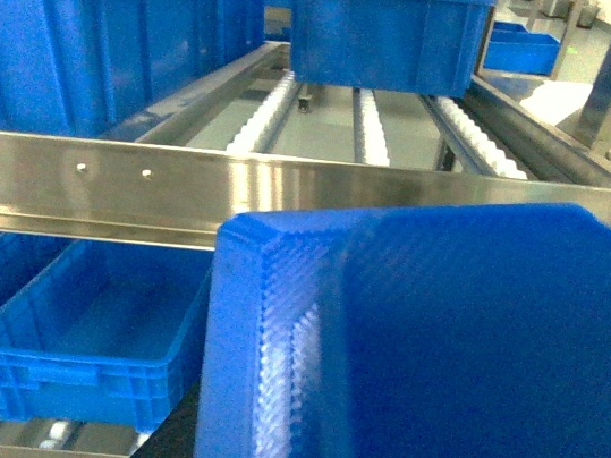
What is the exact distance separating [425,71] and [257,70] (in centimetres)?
31.2

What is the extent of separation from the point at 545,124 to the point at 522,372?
61.3 cm

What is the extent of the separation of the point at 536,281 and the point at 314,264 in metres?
0.032

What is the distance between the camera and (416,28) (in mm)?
767

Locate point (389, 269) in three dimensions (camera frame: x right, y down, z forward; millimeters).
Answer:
(10, 5, 56)

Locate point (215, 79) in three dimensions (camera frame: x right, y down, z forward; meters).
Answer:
(-0.131, -0.220, 0.683)

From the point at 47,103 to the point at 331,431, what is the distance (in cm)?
47.8

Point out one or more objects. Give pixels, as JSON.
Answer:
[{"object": "empty blue bin", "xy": [87, 338]}]

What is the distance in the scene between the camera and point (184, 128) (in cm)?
50.7

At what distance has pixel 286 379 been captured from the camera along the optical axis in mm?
61

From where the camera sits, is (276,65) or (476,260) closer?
(476,260)

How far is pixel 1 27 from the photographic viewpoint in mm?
408

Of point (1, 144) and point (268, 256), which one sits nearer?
point (268, 256)

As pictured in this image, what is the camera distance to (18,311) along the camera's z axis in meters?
0.807

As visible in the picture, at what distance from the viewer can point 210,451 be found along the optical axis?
0.209 feet

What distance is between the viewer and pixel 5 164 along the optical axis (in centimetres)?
40.1

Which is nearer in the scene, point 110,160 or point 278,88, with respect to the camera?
point 110,160

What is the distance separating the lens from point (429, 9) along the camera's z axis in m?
0.748
